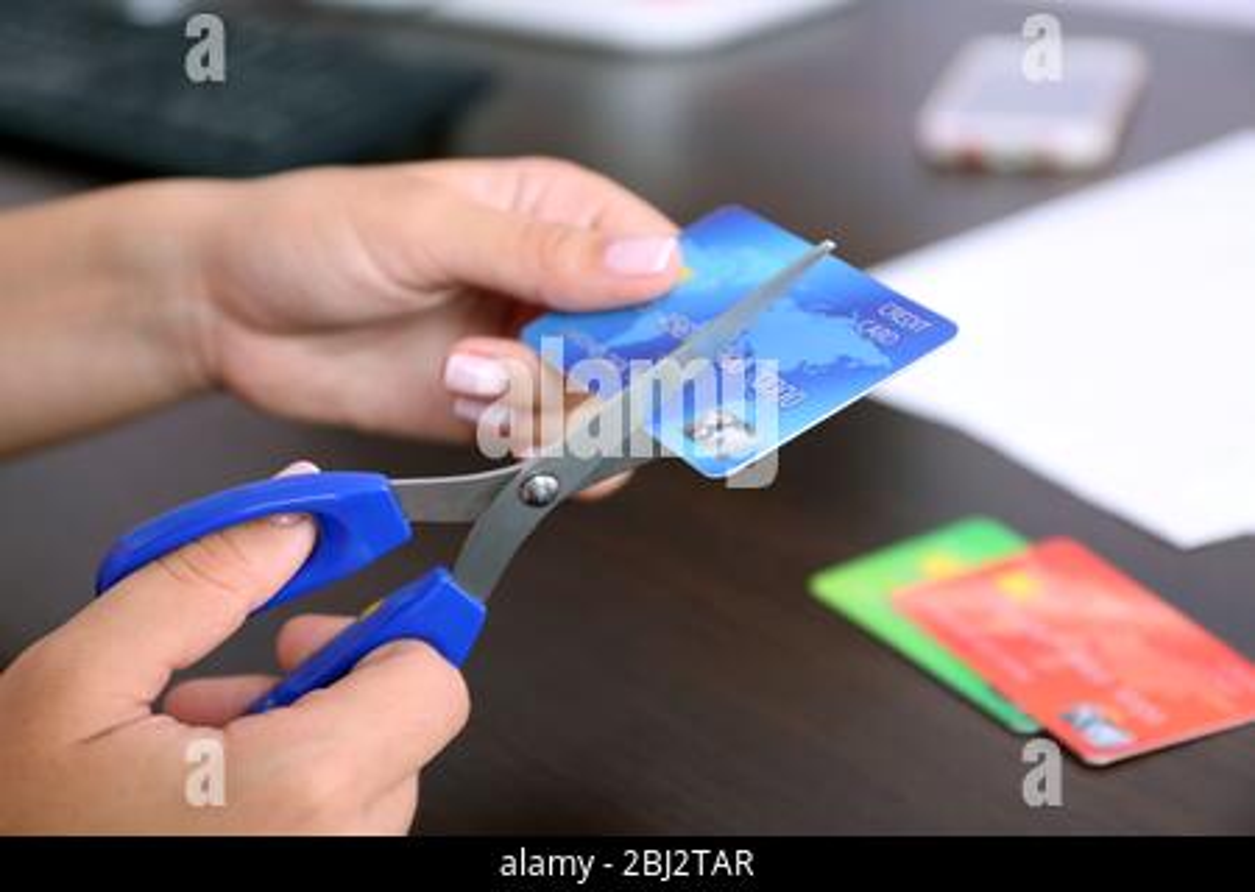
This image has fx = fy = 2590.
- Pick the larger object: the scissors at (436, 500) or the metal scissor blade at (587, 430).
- the scissors
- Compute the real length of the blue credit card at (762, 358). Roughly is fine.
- 89 mm
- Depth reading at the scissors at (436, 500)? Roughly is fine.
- 542 mm
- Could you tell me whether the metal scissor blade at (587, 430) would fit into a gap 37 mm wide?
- yes
